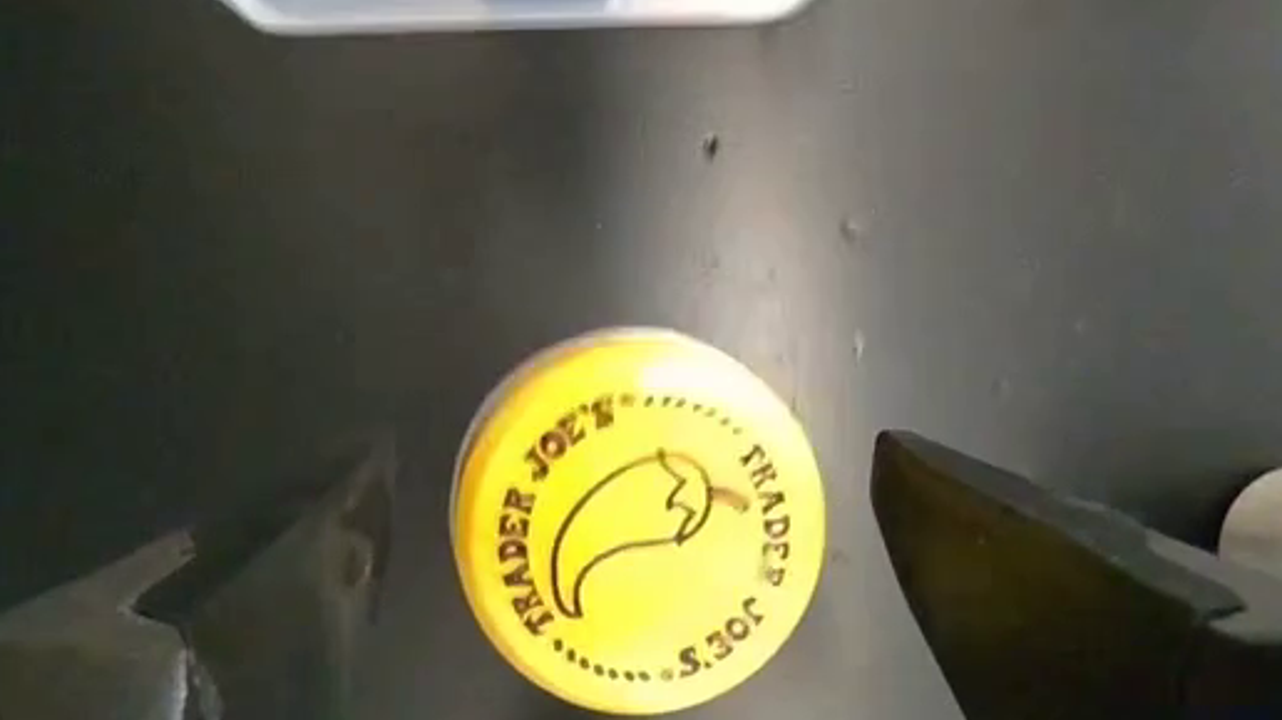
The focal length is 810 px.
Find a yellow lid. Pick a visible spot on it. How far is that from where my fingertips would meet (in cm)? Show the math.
Where the fingertips would meet: pixel (645, 462), depth ≈ 10.9 cm
Yellow lid: pixel (639, 492), depth ≈ 10.4 cm
Forward = object depth − fingertip depth = 10.4 − 10.9 = -0.5 cm
Right of the fingertips ≈ -0.1 cm
Down from the fingertips ≈ 0.3 cm
Total distance = √(forward² + right² + down²) = √((-0.5)² + (-0.1)² + 0.3²) = 0.6 cm
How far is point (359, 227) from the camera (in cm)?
22.5
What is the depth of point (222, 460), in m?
0.22
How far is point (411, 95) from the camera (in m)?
0.23
